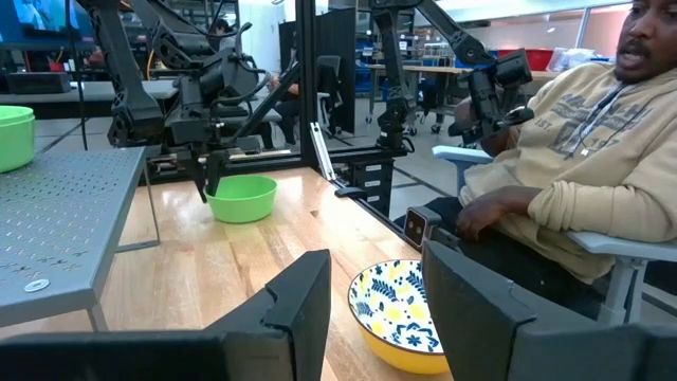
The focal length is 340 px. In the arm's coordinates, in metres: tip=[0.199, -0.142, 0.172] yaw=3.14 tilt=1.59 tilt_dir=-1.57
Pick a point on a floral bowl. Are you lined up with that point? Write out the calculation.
Floral bowl: pixel (397, 313)
Where the gripper would land if lowered straight down: below the image
Gap right in the image ≈ 0.050 m
Gap up in the image ≈ 0.181 m
Image right, in the arm's axes = (cos(yaw), sin(yaw)) = (cos(3.14), sin(3.14)) = (-1.000, 0.002)
Image up, in the arm's axes = (-sin(yaw), cos(yaw)) = (-0.002, -1.000)
Move = gap right × image right + gap up × image up = 0.050 × (-1.000, 0.002) + 0.181 × (-0.002, -1.000) = (-0.050, -0.181) m
New position = tip + move = (0.199, -0.142) + (-0.050, -0.181) = (0.149, -0.323) m
Distance to move = √((-0.050)² + (-0.181)²) = 0.188 m
Lined up (within 0.02 m)? 0.188 ≥ 0.02, so no
